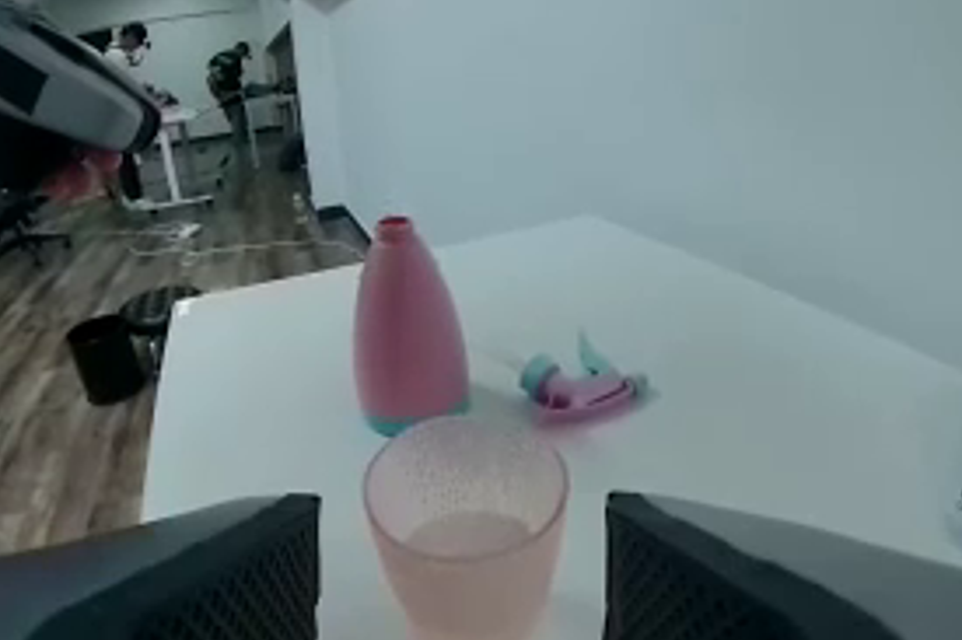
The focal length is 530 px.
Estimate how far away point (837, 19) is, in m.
0.435
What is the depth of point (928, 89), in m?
0.365
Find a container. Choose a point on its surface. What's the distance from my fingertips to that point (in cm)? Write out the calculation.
Where the fingertips would meet: at (418, 495), depth ≈ 10.7 cm
Container: at (404, 326), depth ≈ 34.6 cm
Forward = object depth − fingertip depth = 34.6 − 10.7 = 23.9 cm
Right of the fingertips ≈ -2.4 cm
Down from the fingertips ≈ 0.0 cm
Straight-line distance = √(forward² + right² + down²) = √(23.9² + (-2.4)² + 0.0²) = 24.0 cm
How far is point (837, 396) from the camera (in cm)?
34.6
